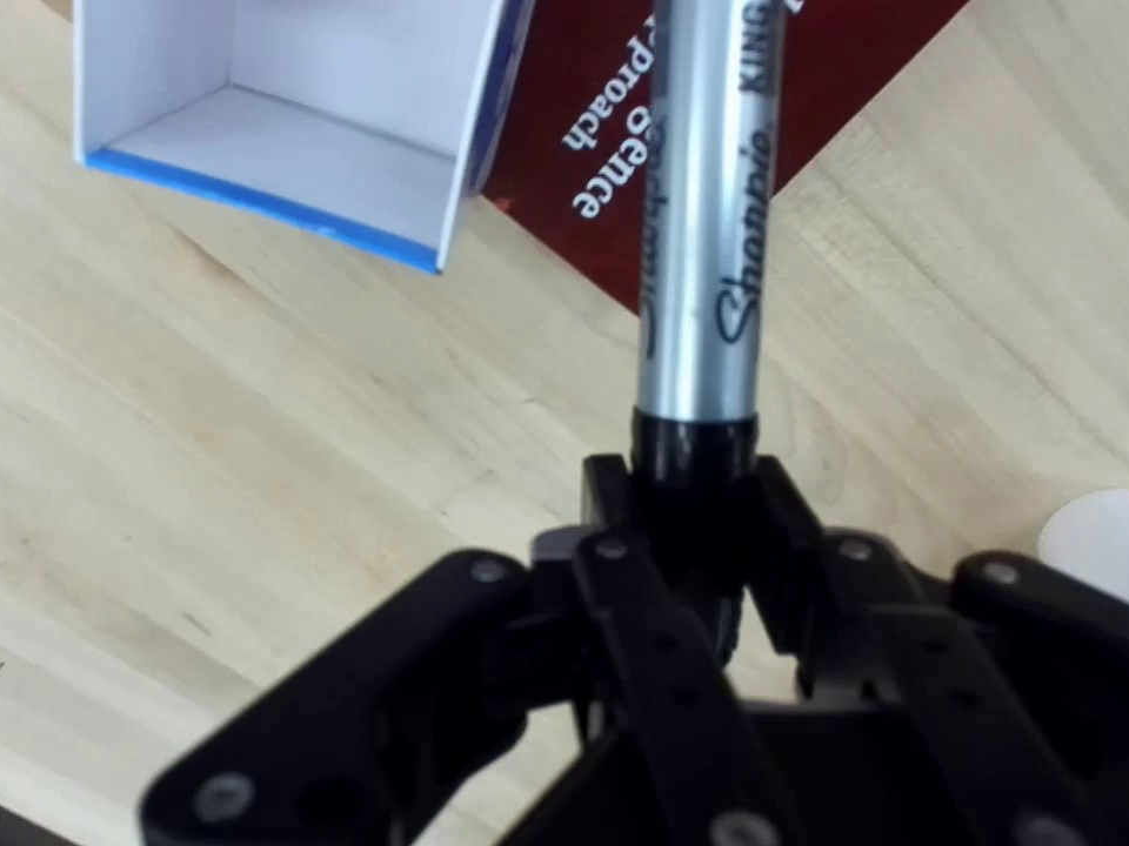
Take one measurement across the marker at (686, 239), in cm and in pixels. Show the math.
True span ≈ 2.0 cm
Endpoints: (642, 237), (765, 245)
Apparent span = √((765 − 642)² + (245 − 237)²) = 123 px
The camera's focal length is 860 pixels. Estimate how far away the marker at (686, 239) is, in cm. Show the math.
Distance = focal length × true span ÷ apparent span = 860 × 2.0 ÷ 123 = 14.0 cm
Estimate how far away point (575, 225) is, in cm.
29.6
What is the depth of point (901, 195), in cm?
31.7
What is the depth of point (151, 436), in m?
0.404
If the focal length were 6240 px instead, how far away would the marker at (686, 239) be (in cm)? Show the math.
Distance = focal length × true span ÷ apparent span = 6240 × 2.0 ÷ 123 = 101.5 cm
